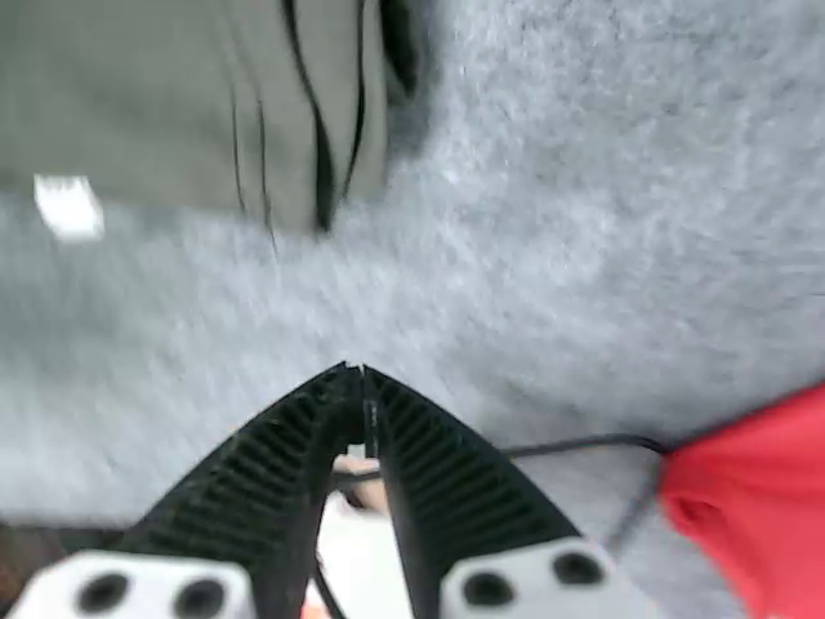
In photo terms, if a rope tied to the dark shirt @ (195, 105) is pulled rightwards, does the dark shirt @ (195, 105) move away from the centre or toward the centre?
toward the centre
If the left and right halves of the photo were swapped, would the part of the red shirt @ (761, 504) end up in the left half?
yes
